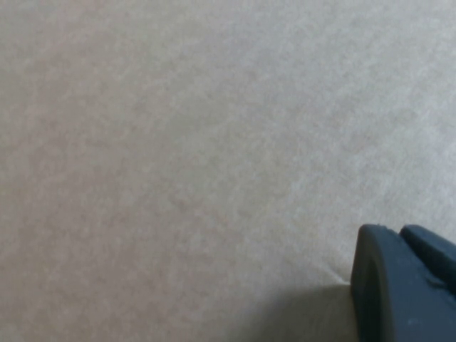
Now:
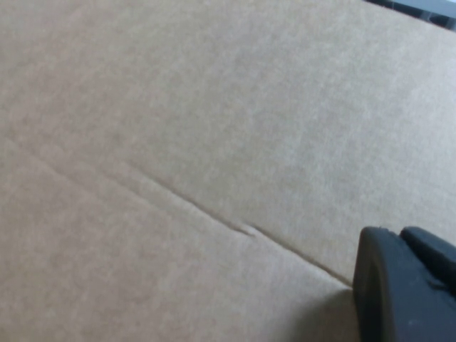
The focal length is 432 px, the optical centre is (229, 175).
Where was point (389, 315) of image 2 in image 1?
on the gripper
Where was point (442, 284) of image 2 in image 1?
on the gripper
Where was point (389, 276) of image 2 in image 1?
on the gripper
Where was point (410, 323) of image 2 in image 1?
on the gripper
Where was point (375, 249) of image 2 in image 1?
on the gripper
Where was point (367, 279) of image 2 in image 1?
on the gripper
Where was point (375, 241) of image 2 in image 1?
on the gripper
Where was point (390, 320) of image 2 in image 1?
on the gripper
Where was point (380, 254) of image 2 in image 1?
on the gripper
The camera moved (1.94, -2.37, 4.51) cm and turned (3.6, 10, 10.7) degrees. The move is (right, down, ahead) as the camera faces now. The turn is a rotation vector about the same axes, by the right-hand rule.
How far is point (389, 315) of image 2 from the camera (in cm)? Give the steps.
Same point in image 1: it moves with the camera, so can't triangulate
Estimated depth ≈ 7.9 cm
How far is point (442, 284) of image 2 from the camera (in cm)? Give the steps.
Same point in image 1: it moves with the camera, so can't triangulate
Estimated depth ≈ 9.1 cm
